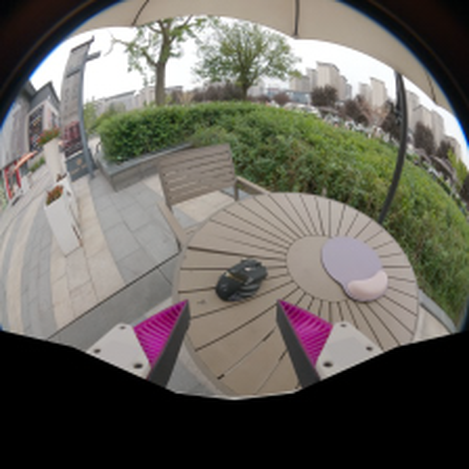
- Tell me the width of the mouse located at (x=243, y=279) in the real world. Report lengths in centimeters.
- 11.1 cm
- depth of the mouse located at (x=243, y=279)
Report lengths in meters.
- 0.392 m
